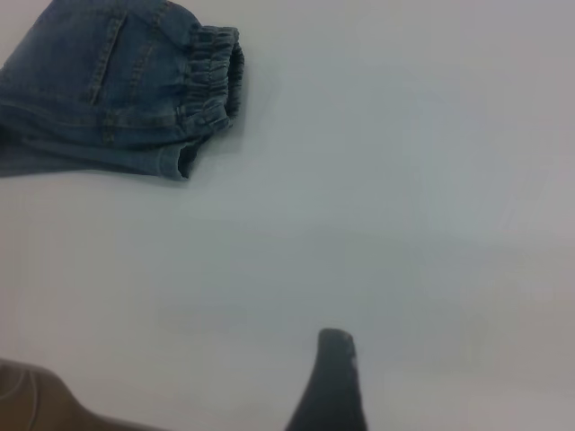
If I'm looking through this camera, how far away is the point at (211, 122)? Answer: 51.3cm, roughly.
If I'm looking through this camera, how far away is the point at (152, 393)? Answer: 40.7cm, roughly.
If I'm looking through this camera, how far away is the point at (103, 241)? Answer: 48.4cm, roughly.
If I'm looking through this camera, how far away is the point at (293, 78)? Answer: 58.0cm, roughly.
